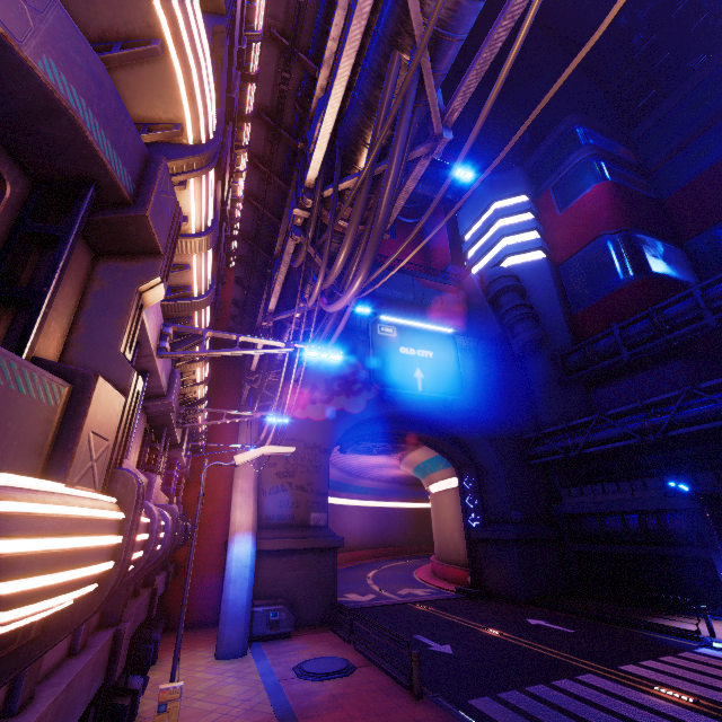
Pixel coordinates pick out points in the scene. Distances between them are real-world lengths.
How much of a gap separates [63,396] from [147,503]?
2269 millimetres

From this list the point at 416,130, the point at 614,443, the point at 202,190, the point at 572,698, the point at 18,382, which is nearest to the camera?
the point at 18,382

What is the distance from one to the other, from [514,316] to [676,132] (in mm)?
25031

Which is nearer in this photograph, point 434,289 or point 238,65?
point 238,65

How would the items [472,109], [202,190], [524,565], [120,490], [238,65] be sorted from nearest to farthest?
[120,490] → [202,190] → [238,65] → [524,565] → [472,109]

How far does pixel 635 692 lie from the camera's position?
10750 mm

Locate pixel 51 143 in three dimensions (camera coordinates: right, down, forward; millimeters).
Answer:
(-2213, -1552, 2580)

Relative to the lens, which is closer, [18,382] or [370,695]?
[18,382]

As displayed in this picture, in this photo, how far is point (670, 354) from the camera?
24.6 meters

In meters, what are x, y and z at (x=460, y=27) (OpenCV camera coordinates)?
(1.44, -4.81, 5.21)

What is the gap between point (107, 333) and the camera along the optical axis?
3.15 metres

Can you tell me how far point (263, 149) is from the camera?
11.2 m

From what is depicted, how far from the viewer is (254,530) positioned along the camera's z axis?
16.2m

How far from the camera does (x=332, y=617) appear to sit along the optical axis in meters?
17.3

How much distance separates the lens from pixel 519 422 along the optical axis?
29.0 meters

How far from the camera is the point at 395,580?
1340 inches

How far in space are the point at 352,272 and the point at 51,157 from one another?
563 centimetres

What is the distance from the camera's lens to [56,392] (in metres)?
2.32

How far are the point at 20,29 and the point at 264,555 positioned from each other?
20.4 m

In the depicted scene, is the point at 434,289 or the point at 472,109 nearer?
the point at 434,289

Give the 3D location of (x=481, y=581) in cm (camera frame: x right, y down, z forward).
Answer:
(891, 1636, 2678)

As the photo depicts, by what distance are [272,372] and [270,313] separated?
5.32 meters

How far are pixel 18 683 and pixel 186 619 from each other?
19.0m
